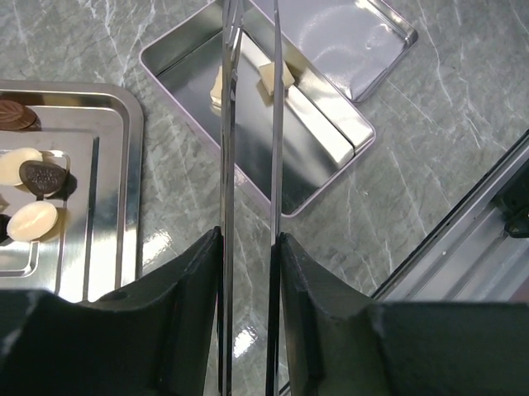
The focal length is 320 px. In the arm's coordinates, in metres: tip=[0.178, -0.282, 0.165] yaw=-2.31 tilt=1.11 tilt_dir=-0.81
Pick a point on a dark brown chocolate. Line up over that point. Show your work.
Dark brown chocolate: at (17, 117)
Going straight down, the gripper lands at: (234, 255)
Offset right in the picture ≈ -0.194 m
Offset up in the picture ≈ 0.115 m
Picture right, in the arm's axes = (cos(yaw), sin(yaw)) = (cos(-2.31), sin(-2.31)) = (-0.674, -0.739)
Picture up, in the arm's axes = (-sin(yaw), cos(yaw)) = (0.739, -0.674)
Move = offset right × picture right + offset up × picture up = -0.194 × (-0.674, -0.739) + 0.115 × (0.739, -0.674) = (0.216, 0.066) m
Target = tip + move = (0.178, -0.282) + (0.216, 0.066) = (0.394, -0.216) m
Distance to move = √(0.216² + 0.066²) = 0.226 m
Lined up before moving (within 0.02 m)? 0.226 ≥ 0.02, so no
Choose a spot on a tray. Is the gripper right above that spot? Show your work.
Tray: at (91, 134)
Going straight down, the gripper lands at: (234, 255)
Offset right in the picture ≈ -0.137 m
Offset up in the picture ≈ 0.109 m
Picture right, in the arm's axes = (cos(yaw), sin(yaw)) = (cos(-2.31), sin(-2.31)) = (-0.674, -0.739)
Picture up, in the arm's axes = (-sin(yaw), cos(yaw)) = (0.739, -0.674)
Move = offset right × picture right + offset up × picture up = -0.137 × (-0.674, -0.739) + 0.109 × (0.739, -0.674) = (0.173, 0.028) m
Target = tip + move = (0.178, -0.282) + (0.173, 0.028) = (0.351, -0.254) m
Distance to move = √(0.173² + 0.028²) = 0.175 m
Lined up (within 0.02 m)? 0.175 ≥ 0.02, so no
